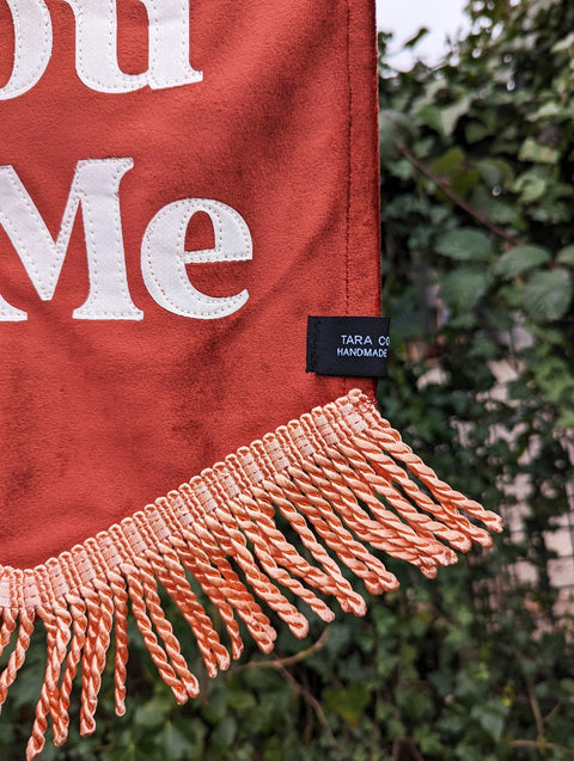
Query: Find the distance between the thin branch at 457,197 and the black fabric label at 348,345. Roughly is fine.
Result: 27 cm
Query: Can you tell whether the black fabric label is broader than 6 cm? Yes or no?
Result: no
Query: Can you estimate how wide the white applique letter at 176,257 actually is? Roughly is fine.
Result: 5 cm
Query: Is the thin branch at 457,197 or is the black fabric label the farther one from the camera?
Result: the thin branch
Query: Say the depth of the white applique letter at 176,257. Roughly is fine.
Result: 41 cm
